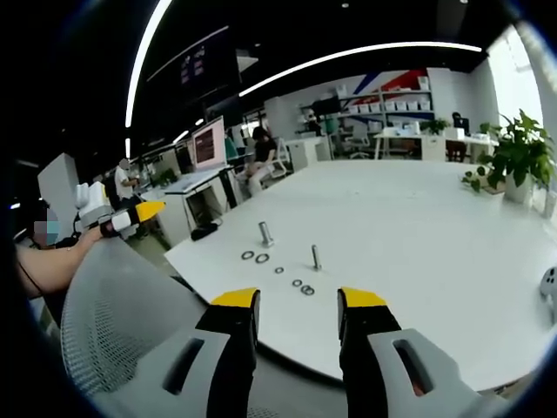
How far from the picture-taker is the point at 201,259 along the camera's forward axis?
473 mm

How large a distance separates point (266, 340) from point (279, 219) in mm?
416

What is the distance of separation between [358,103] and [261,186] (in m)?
4.307

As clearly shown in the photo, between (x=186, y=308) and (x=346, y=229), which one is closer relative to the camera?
(x=186, y=308)

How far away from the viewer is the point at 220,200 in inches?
94.60

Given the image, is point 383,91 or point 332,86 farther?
point 332,86

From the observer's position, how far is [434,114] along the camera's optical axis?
3.265 meters

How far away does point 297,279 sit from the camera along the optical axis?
35.1 cm

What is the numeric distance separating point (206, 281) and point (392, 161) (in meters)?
1.148

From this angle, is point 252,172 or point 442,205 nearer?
point 442,205

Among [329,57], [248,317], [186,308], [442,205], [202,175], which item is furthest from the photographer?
[329,57]

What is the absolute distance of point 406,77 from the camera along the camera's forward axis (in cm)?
338.2

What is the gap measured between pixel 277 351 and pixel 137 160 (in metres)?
5.428

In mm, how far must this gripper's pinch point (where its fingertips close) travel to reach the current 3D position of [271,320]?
200

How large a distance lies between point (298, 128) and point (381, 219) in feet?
20.226

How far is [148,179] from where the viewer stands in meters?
3.116

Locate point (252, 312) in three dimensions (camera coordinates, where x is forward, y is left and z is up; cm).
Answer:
(7.9, 1.9, -5.2)

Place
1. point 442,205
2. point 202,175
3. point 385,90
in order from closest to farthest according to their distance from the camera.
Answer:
point 442,205 < point 202,175 < point 385,90

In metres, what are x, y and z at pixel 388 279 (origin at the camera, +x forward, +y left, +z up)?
(0.289, -0.180, -0.132)

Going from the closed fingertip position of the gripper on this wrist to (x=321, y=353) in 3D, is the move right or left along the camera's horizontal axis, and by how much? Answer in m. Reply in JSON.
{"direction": "right", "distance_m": 0.031}

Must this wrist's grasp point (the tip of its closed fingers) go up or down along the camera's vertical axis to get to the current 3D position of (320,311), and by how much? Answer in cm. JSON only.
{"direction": "down", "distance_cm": 11.6}

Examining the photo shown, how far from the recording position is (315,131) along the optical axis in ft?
15.678

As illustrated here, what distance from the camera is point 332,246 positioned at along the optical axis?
0.420 m

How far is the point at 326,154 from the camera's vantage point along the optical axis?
156.06 inches

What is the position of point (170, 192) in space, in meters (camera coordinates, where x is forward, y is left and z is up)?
(0.761, 0.598, 0.074)

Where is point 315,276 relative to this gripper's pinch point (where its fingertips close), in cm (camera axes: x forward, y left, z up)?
(21.8, -3.6, -8.1)

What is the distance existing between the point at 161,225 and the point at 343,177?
2031 mm
